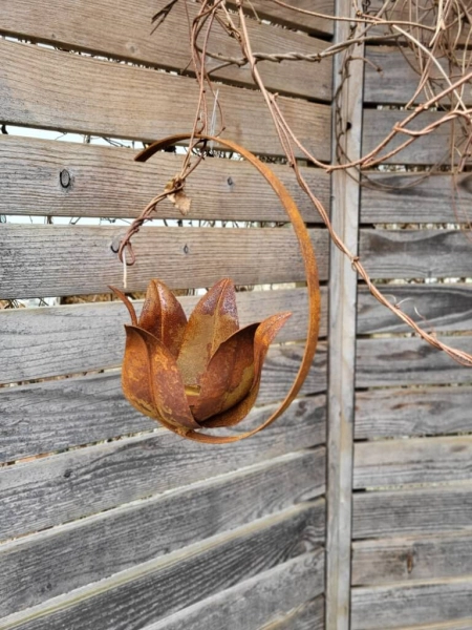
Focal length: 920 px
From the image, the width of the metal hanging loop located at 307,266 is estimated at 0.251 m.
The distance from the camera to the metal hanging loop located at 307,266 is 0.837 m.
